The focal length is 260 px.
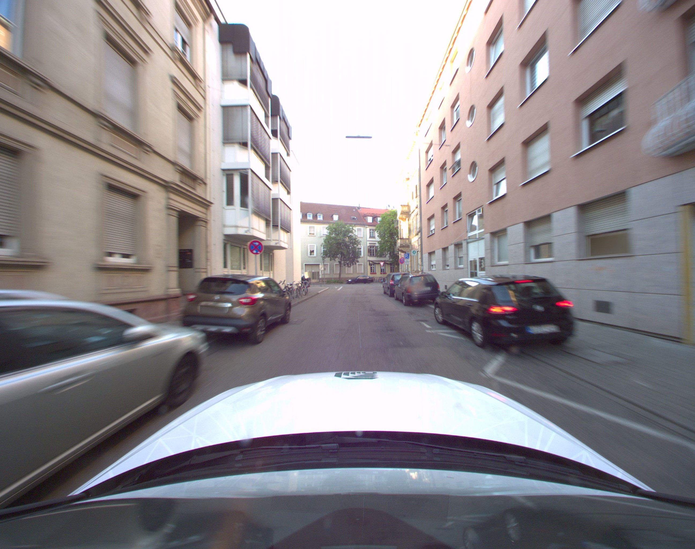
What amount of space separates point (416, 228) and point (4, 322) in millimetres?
25931

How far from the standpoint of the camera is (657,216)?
16.5ft

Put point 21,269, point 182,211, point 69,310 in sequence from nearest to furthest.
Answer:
point 69,310 → point 21,269 → point 182,211

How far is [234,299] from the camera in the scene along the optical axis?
5.73 m

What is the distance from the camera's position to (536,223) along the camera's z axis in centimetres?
869

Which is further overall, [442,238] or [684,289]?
[442,238]

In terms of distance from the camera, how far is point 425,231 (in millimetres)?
21621

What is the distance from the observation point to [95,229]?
19.6 ft

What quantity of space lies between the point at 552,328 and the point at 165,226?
10371 mm

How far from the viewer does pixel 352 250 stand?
151 feet

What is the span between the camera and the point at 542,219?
840cm

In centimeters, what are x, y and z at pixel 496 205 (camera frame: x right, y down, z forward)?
(594, -275, 1073)

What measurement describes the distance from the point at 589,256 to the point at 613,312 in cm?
140

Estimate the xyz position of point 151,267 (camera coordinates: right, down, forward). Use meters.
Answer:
(-5.73, -0.15, 7.40)

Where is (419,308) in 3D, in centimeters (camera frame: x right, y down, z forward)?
(297, 154, 1159)

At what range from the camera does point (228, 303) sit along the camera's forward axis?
5733 mm

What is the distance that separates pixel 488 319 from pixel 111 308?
18.2 feet

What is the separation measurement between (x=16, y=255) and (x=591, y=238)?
12.7m

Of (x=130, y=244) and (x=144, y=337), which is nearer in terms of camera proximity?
(x=144, y=337)

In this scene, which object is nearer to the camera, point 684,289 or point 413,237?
point 684,289

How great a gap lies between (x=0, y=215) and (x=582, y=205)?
12.5 metres

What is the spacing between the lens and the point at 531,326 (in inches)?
185

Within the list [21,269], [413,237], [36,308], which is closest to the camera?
[36,308]
